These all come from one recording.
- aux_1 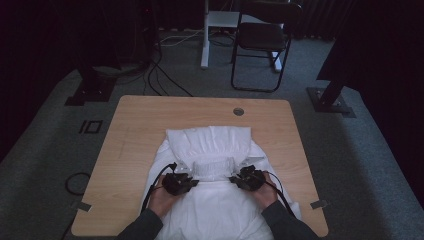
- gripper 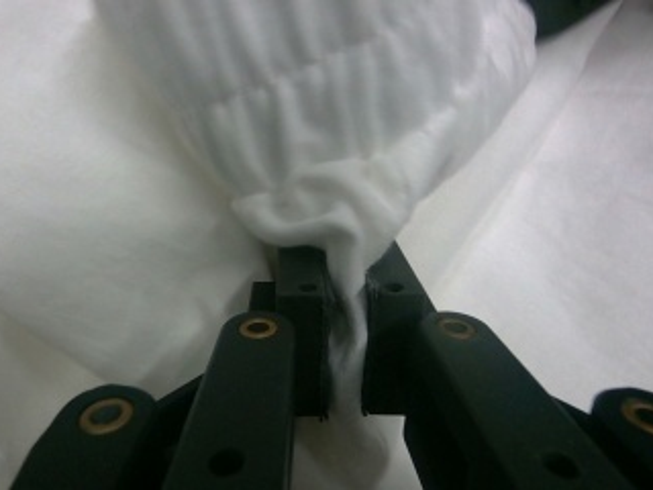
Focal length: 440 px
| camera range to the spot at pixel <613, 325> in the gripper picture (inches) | 6.0 |
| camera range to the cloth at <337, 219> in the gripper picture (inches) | 3.7 |
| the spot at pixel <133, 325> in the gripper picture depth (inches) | 4.3 |
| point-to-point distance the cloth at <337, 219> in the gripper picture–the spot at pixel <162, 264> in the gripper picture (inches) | 2.0 |
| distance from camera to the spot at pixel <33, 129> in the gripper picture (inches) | 5.0 |
